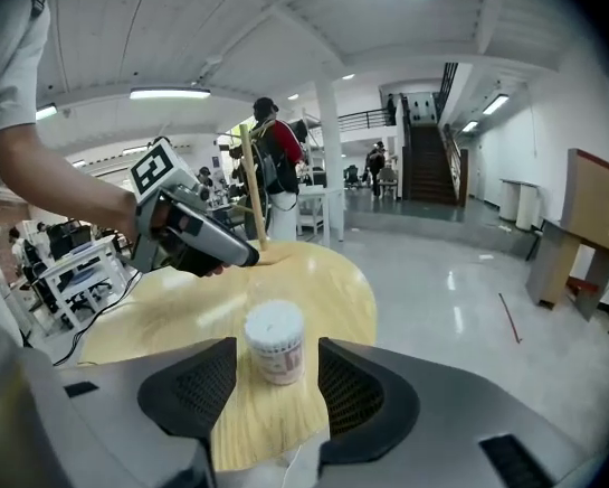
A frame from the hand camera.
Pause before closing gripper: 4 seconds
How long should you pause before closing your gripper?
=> I should pause for 4 seconds before closing my gripper.
Farther one, the surface at (x=198, y=294) or the surface at (x=153, y=160)?
=> The surface at (x=198, y=294).
Guess how far the surface at (x=398, y=212) is from the lens. Report lengths in cm.
=> 285 cm.
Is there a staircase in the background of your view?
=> Yes, there is a staircase in the background.
What depth does the camera see the surface at (x=353, y=281) at in cm?
=> 32 cm.
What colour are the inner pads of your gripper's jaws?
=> Black
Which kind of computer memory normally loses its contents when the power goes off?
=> RAM
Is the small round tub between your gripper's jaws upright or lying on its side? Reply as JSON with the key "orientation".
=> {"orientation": "upright"}
Tell me how much more distant the surface at (x=402, y=249) is than the container at (x=273, y=346). Report lengths in cm.
=> 201 cm.
